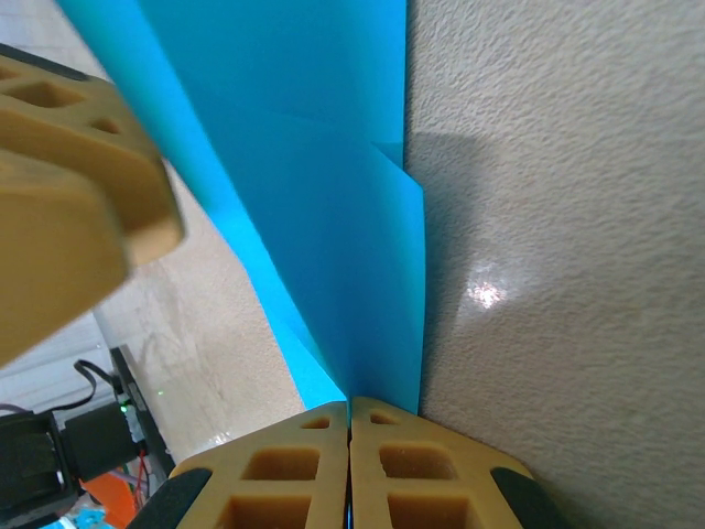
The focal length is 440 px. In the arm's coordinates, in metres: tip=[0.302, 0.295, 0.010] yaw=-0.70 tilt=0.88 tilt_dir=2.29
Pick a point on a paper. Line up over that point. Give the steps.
Paper: at (270, 101)
Going straight down, the gripper lands at: (367, 410)
Error right in the image ≈ 0.001 m
Error up in the image ≈ 0.065 m
Image right, in the arm's axes = (cos(yaw), sin(yaw)) = (cos(-0.70), sin(-0.70)) = (0.765, -0.644)
Image up, in the arm's axes = (-sin(yaw), cos(yaw)) = (0.644, 0.765)
Move = error right × image right + error up × image up = 0.001 × (0.765, -0.644) + 0.065 × (0.644, 0.765) = (0.043, 0.049) m
New position = tip + move = (0.302, 0.295) + (0.043, 0.049) = (0.345, 0.344) m
Distance to move = √(0.043² + 0.049²) = 0.065 m
Already lined up (within 0.02 m)? 0.065 ≥ 0.02, so no
